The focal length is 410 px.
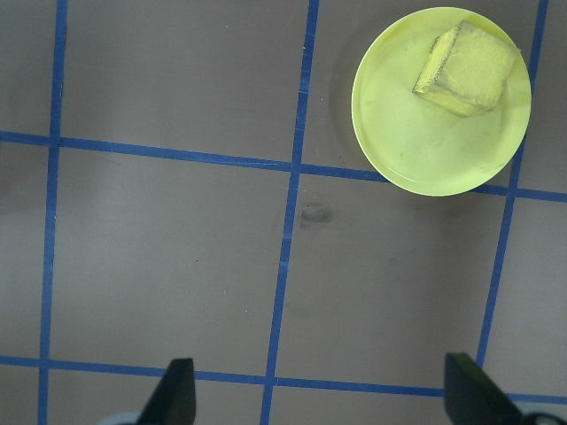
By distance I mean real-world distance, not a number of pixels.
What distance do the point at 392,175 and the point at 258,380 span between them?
0.871 feet

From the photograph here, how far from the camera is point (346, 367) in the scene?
1.501ft

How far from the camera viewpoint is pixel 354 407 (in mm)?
465

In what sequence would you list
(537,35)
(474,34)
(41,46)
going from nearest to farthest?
(474,34) → (41,46) → (537,35)

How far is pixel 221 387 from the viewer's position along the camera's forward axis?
0.452 m

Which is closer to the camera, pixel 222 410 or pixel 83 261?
pixel 83 261

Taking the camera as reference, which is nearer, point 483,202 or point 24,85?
point 24,85

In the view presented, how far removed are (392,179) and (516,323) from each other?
228 millimetres

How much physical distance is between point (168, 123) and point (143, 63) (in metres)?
0.062

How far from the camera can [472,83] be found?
362 mm

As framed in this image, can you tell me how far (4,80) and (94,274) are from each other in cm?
20.8

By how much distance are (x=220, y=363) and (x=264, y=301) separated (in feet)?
0.280

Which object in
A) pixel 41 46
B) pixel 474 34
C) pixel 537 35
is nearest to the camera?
pixel 474 34

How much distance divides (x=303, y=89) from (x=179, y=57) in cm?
12.6

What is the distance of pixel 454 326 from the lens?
45.9 cm

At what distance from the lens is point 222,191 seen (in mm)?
422

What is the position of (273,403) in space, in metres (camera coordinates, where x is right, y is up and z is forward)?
(-0.015, -0.214, 0.458)

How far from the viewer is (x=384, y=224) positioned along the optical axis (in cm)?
43.7

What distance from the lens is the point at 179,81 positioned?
0.405 m

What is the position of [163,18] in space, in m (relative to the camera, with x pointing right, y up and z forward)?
(-0.119, 0.188, 0.396)

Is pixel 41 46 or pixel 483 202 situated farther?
pixel 483 202

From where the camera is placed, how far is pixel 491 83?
1.192 feet

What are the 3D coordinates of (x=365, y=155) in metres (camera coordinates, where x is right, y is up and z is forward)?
(0.078, 0.056, 0.405)
